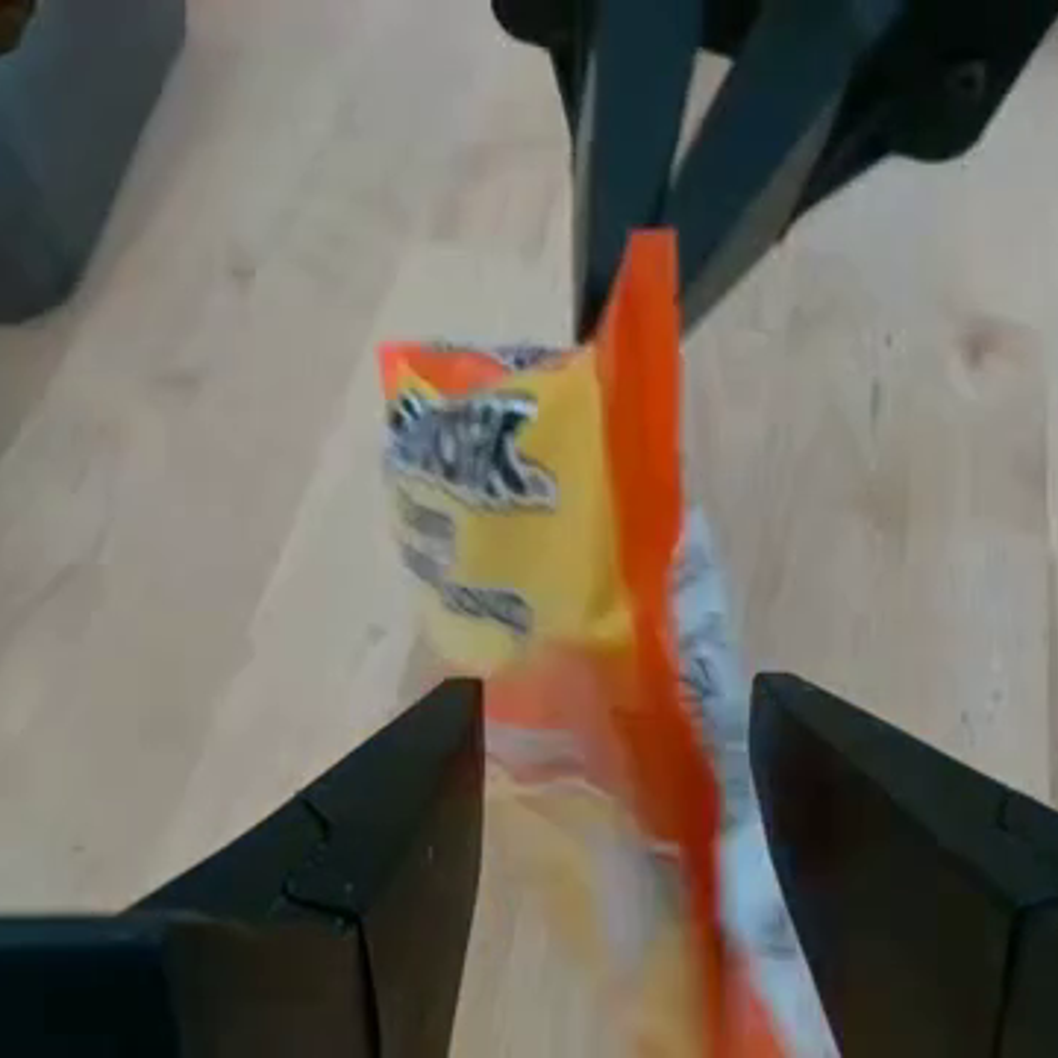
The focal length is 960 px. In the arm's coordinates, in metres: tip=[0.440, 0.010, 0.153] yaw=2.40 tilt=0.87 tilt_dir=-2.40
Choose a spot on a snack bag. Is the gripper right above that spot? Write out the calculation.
Snack bag: pixel (545, 527)
Going straight down, the gripper lands at: (610, 705)
Error right in the picture ≈ -0.009 m
Error up in the picture ≈ 0.012 m
Picture right, in the arm's axes = (cos(yaw), sin(yaw)) = (cos(2.40), sin(2.40)) = (-0.737, 0.675)
Picture up, in the arm's axes = (-sin(yaw), cos(yaw)) = (-0.675, -0.737)
Move = error right * picture right + error up * picture up = -0.009 * (-0.737, 0.675) + 0.012 * (-0.675, -0.737) = (-0.001, -0.015) m
Goal = tip + move = (0.440, 0.010) + (-0.001, -0.015) = (0.439, -0.005) m
Distance to move = sqrt((-0.001)^2 + (-0.015)^2) = 0.015 m
Lined up (within 0.02 m)? 0.015 < 0.02, so yes
